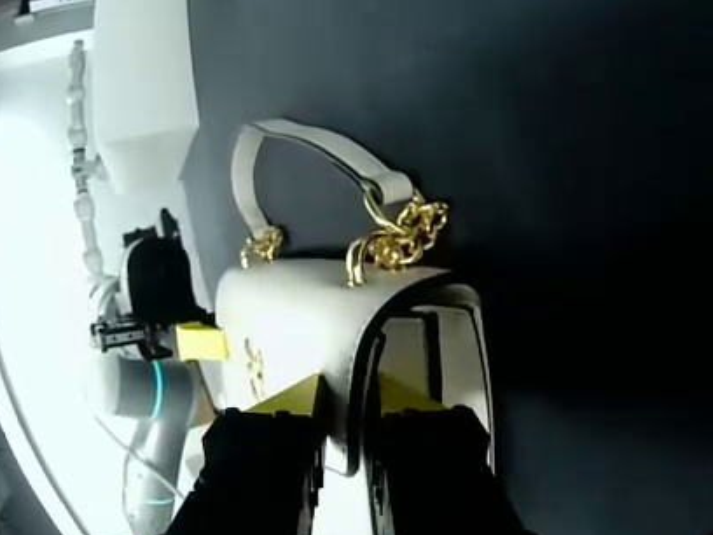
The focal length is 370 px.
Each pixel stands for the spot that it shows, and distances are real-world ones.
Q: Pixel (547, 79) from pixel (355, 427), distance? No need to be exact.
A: Straight line: 11 cm.
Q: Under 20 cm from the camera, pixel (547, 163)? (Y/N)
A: Y
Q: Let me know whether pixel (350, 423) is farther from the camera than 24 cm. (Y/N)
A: N
